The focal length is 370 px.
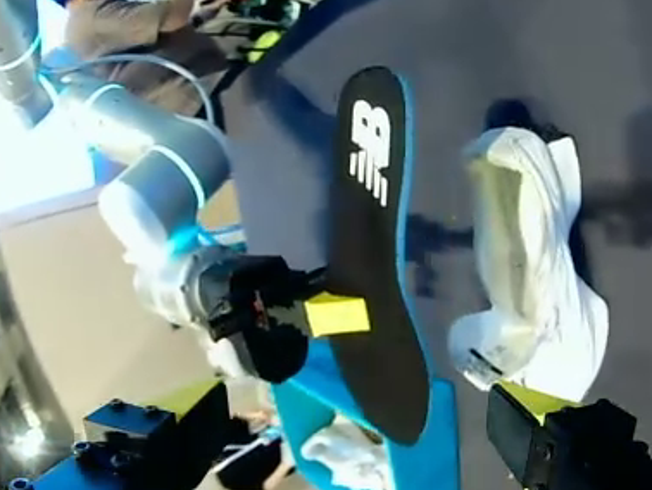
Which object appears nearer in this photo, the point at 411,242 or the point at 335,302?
the point at 335,302

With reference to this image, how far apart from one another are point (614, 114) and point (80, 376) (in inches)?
107.14

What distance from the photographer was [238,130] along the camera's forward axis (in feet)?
2.962

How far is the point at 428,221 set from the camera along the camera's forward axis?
1.517 feet

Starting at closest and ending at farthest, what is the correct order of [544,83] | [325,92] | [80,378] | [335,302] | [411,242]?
[335,302]
[544,83]
[411,242]
[325,92]
[80,378]

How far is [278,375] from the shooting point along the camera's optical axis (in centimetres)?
32.0

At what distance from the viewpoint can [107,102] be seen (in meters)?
0.439

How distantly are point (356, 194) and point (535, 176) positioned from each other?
0.150m

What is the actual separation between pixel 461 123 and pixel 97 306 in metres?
2.299

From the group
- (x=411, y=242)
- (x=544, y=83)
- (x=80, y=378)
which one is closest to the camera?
(x=544, y=83)

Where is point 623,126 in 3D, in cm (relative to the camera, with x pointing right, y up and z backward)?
(26.4, 10.9, -23.5)

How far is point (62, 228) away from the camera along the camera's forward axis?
1.750m

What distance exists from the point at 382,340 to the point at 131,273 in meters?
2.239

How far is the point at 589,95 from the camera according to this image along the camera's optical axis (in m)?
0.255

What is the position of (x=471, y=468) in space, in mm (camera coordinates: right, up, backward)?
(227, -363, -476)

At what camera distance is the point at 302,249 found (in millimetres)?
749

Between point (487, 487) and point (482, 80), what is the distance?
59.1 cm

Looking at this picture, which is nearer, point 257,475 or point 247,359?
point 247,359

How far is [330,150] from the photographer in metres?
0.603

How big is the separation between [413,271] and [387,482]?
392mm

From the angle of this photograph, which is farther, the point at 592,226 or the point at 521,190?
the point at 592,226

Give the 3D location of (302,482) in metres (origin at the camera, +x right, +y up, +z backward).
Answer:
(-0.190, -1.563, -2.052)

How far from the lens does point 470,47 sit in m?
0.347
